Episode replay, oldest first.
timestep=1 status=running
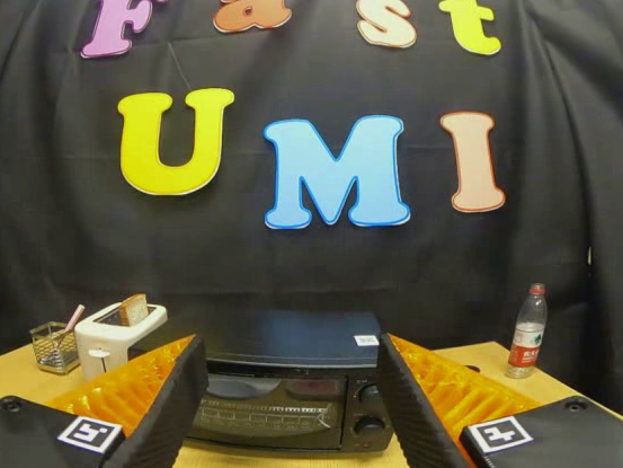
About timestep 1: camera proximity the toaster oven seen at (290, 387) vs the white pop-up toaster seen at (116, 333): The toaster oven.
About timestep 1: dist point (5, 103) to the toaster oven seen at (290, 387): 120 cm.
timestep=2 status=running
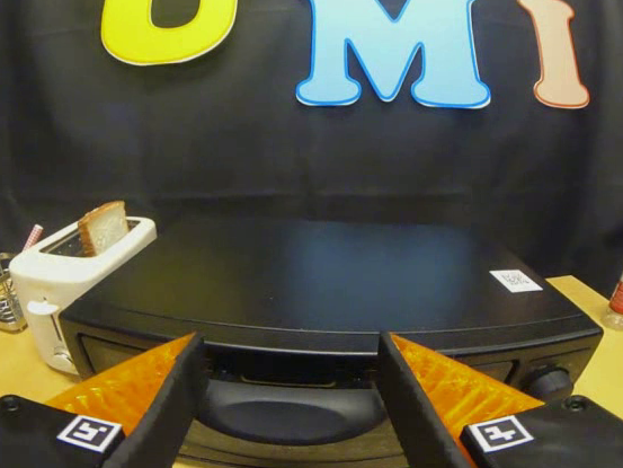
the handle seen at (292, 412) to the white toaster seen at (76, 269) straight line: 26 cm.
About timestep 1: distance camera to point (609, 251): 73 cm.
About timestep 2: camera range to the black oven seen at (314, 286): 23 cm.
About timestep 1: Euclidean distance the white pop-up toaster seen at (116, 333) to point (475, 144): 96 cm.
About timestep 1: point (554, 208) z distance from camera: 86 cm.
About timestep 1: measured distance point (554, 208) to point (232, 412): 95 cm.
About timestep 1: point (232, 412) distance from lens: 40 cm.
